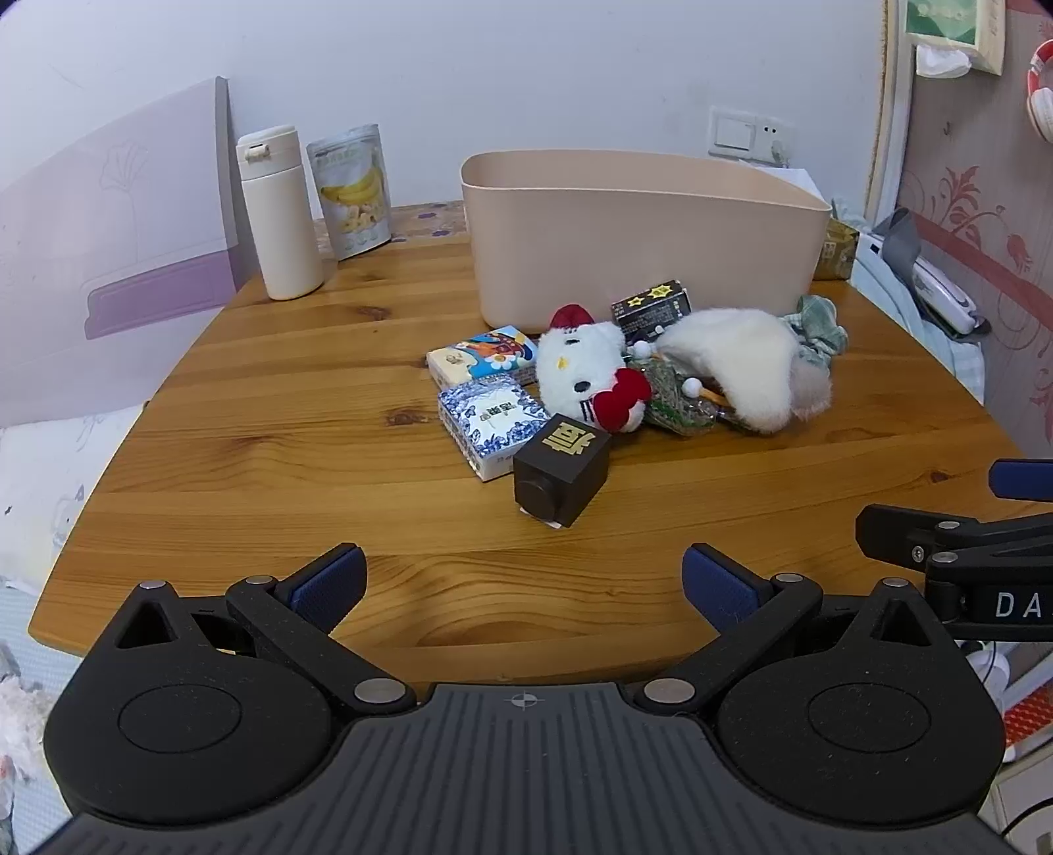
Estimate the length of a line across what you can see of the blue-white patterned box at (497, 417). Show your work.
Actual size ≈ 4.7 cm
Edges: (458, 443), (530, 396)
Size in the image = sqrt((530 - 458)^2 + (443 - 396)^2) = 86 px
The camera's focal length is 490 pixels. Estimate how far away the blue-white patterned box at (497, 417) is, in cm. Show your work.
Distance = focal length * actual size / size in the image = 490 * 4.7 / 86 = 26.8 cm
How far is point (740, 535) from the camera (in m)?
0.217
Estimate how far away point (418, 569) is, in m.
0.209
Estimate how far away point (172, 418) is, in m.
0.302
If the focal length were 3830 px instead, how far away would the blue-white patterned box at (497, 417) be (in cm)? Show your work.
Distance = focal length * actual size / size in the image = 3830 * 4.7 / 86 = 209.3 cm
